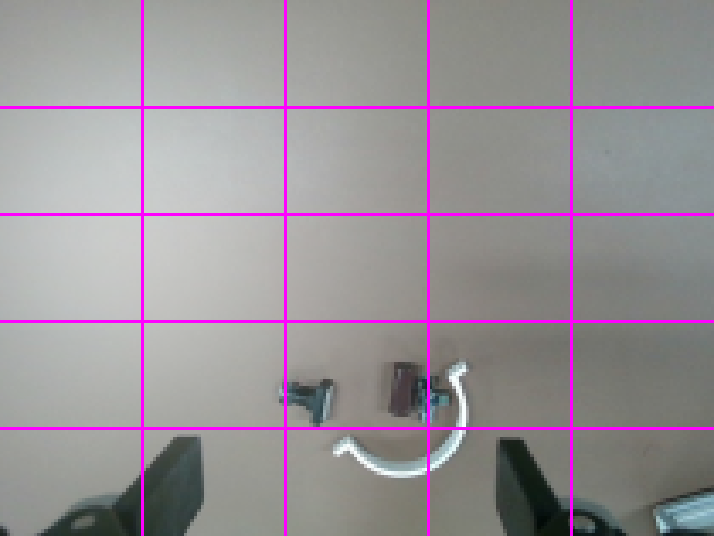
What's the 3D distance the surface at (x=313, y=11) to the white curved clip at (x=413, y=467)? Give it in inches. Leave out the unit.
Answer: 22.1
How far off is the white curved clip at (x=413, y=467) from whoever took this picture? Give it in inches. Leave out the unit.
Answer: 24.6
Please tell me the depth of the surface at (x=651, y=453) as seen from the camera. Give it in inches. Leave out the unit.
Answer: 24.7
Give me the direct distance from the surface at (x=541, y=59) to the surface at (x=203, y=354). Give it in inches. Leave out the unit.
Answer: 21.3
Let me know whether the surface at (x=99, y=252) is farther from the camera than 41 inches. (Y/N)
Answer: N
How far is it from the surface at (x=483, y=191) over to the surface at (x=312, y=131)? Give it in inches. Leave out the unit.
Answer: 8.5
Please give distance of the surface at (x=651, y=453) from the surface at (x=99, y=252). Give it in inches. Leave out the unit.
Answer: 29.2
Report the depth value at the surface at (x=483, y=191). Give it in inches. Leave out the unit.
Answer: 23.5
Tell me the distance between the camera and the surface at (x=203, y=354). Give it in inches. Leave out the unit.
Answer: 25.1
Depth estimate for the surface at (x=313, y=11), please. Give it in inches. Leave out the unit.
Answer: 22.8
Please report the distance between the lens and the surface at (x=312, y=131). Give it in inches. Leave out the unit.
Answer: 23.5
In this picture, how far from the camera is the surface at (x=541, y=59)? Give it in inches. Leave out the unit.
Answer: 22.6
